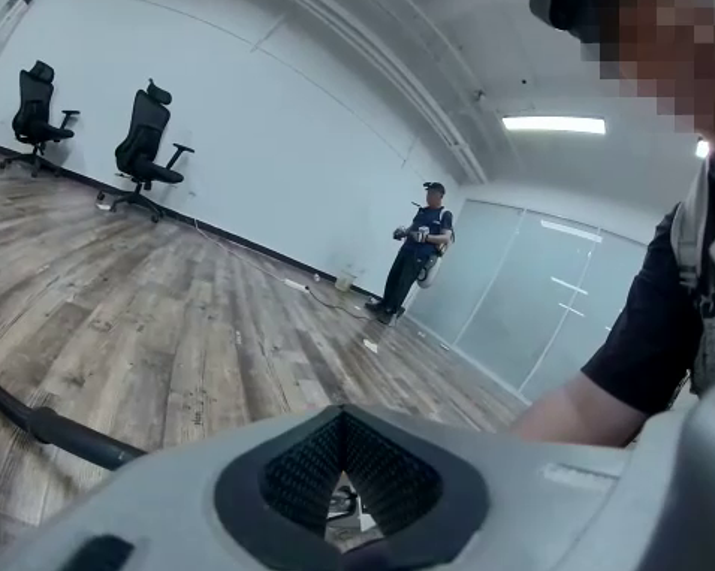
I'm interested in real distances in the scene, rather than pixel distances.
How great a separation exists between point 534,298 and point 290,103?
3802mm

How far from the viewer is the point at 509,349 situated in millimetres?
2628

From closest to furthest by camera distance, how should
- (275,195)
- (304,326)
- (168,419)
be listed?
(168,419) < (304,326) < (275,195)

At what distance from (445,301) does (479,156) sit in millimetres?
2646

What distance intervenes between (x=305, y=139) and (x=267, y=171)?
1.998 ft

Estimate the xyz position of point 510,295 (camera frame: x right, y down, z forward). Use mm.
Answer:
(2101, 113, 2830)

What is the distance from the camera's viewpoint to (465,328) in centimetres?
316.2

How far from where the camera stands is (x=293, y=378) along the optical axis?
740 mm

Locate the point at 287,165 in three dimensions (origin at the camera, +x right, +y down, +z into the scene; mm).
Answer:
(-793, -1428, 2430)

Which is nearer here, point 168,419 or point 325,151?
point 168,419

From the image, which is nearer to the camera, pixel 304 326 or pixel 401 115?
pixel 304 326

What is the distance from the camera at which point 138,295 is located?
637 mm

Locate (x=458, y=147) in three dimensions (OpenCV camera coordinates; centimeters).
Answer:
(155.1, -210.0, 306.1)

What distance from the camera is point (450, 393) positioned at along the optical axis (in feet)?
4.55

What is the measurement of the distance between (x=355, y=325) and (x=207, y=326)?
3.864ft

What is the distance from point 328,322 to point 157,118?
2.48 metres

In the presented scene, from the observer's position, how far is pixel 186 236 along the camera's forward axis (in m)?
1.63

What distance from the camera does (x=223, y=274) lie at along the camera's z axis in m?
1.32

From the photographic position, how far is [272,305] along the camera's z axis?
4.170 feet

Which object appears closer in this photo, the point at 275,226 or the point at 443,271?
the point at 275,226

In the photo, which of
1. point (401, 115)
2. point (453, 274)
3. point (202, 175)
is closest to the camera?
point (202, 175)

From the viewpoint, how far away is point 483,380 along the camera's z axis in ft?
7.63

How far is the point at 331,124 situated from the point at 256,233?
164.8 cm
